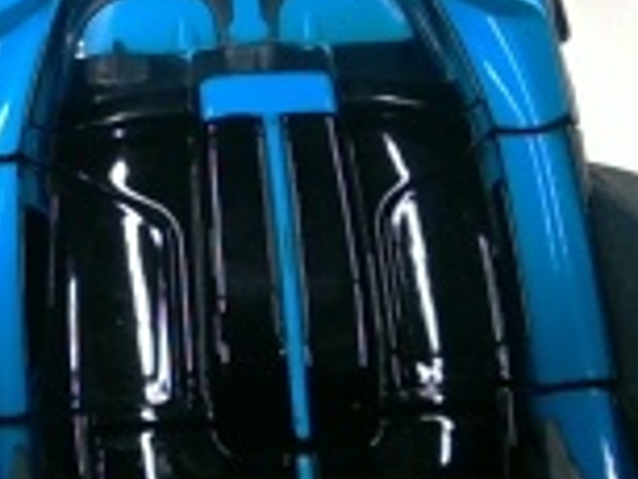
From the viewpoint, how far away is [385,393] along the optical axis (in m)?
0.082

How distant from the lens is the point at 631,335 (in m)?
0.087

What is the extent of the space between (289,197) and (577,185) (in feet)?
0.091

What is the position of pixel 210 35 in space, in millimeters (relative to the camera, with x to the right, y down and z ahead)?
(-11, -20, 86)

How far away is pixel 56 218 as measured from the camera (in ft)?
0.272

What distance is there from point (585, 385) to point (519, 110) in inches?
1.01

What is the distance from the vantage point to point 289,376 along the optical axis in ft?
0.263

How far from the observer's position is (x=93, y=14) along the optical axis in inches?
3.37

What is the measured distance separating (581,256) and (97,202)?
0.045 metres

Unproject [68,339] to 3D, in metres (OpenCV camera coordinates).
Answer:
(-0.022, 0.009, 0.080)

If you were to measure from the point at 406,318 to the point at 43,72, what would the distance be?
0.134 ft

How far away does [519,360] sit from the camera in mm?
86

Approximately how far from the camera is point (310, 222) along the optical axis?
0.083 meters

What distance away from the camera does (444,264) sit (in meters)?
0.086

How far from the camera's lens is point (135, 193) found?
8.2 centimetres

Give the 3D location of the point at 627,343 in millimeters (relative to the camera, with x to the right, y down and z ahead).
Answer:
(27, 9, 87)

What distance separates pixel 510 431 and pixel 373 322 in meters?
0.015
